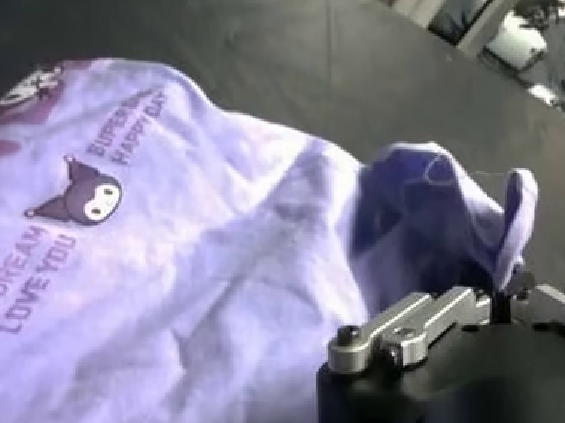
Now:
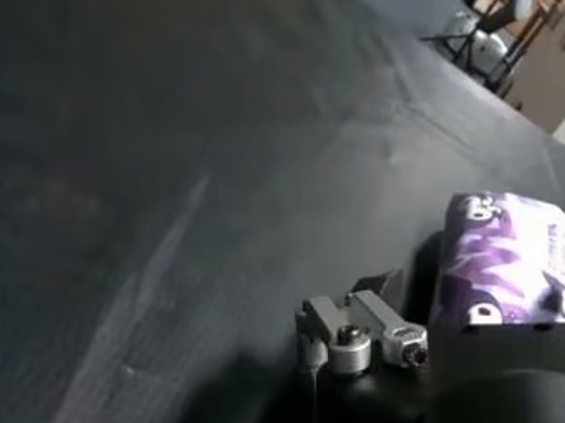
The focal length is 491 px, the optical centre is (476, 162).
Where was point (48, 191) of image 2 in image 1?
out of view
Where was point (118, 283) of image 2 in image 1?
out of view
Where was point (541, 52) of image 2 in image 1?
out of view
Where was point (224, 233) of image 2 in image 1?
out of view
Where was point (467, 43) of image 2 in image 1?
out of view
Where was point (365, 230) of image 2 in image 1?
out of view
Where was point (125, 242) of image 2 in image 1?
out of view
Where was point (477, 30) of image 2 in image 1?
out of view
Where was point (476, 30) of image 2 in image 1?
out of view
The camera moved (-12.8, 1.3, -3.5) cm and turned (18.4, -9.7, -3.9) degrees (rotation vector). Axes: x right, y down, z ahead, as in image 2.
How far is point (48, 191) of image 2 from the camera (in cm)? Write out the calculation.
Same point in image 1: out of view, so can't triangulate
Depth by eye ≈ 15.9 cm
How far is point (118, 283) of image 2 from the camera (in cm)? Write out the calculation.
Same point in image 1: out of view, so can't triangulate
Depth by eye ≈ 15.1 cm
